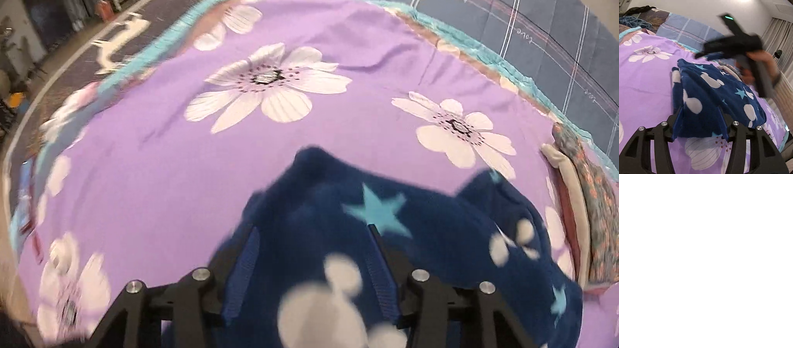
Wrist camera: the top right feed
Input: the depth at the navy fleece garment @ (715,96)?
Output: 17.9 cm.
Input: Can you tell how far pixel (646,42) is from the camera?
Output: 36.6 cm.
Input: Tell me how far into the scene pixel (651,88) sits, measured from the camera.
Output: 17.1 cm.
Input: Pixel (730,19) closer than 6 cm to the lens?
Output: Nope.
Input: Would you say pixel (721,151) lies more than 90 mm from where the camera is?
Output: Yep.
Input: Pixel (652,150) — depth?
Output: 7.8 cm.
